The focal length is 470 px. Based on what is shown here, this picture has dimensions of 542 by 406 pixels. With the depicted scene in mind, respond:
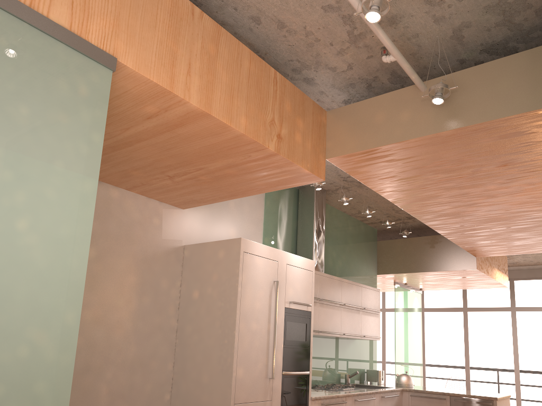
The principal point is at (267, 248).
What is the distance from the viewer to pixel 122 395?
3786 mm

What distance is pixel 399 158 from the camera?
11.4ft

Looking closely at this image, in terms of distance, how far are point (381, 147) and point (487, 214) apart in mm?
2063

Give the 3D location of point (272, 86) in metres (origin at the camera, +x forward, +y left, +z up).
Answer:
(3.10, -0.04, 1.07)

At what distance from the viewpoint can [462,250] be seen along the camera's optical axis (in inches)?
275

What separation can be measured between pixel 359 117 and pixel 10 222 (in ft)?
8.34

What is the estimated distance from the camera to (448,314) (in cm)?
1120

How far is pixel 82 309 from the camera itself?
3581 mm

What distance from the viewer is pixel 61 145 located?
6.17 ft

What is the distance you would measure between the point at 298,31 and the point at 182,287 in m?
2.43

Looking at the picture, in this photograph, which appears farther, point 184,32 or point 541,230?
point 541,230

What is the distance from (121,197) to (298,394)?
2.45 meters

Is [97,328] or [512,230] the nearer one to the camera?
[97,328]

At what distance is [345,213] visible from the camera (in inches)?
278

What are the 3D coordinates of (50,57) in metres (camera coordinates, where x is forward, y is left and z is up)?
(1.88, 0.87, 0.77)

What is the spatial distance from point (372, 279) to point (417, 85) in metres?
4.82

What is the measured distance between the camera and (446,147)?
326cm

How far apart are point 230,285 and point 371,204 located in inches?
129

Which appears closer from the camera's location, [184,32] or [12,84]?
[12,84]

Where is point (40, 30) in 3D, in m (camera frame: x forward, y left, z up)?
(1.85, 0.90, 0.86)

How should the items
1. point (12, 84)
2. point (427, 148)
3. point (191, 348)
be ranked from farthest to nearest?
point (191, 348), point (427, 148), point (12, 84)

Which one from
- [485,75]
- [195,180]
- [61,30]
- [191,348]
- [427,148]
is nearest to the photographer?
[61,30]

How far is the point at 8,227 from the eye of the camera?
1.69m
